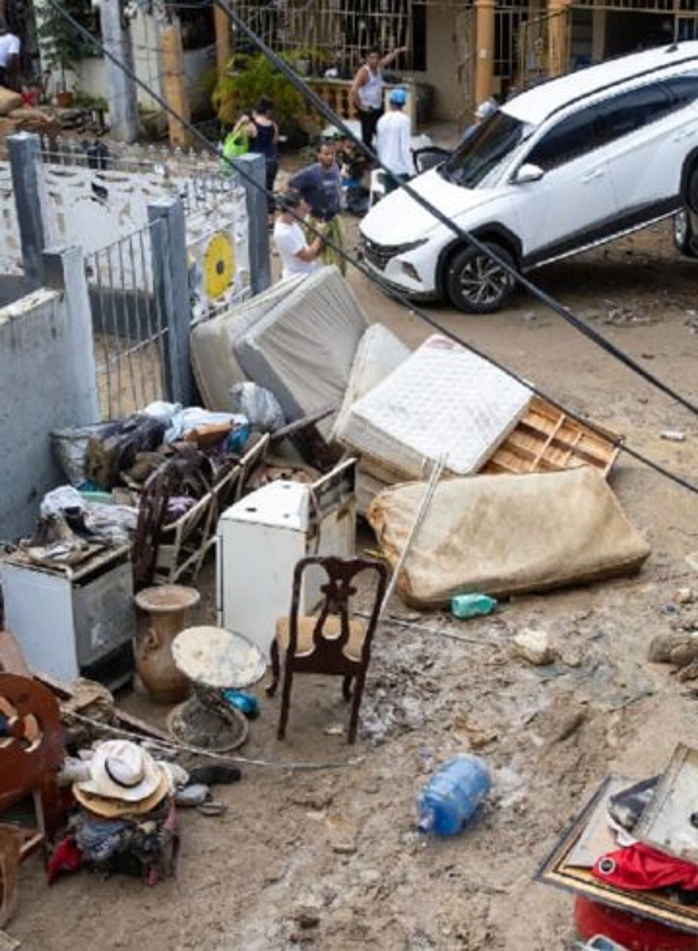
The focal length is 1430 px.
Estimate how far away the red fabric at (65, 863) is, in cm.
674.6
